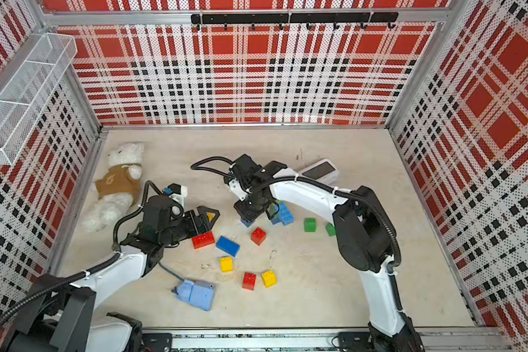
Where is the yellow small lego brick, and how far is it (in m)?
(269, 278), 0.845 m
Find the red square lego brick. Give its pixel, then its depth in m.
(249, 279), 0.824 m
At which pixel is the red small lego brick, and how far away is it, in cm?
(258, 235), 90.2 cm
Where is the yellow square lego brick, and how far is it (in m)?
(226, 262), 0.868 m
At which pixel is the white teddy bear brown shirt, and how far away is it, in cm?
(116, 192), 93.4 cm
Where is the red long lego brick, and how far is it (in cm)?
(201, 240), 91.3 cm
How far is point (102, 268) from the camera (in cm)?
52.9
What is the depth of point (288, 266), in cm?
87.7
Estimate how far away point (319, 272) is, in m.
0.877
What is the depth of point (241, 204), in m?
0.857
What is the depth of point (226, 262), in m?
0.868
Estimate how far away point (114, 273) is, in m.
0.535
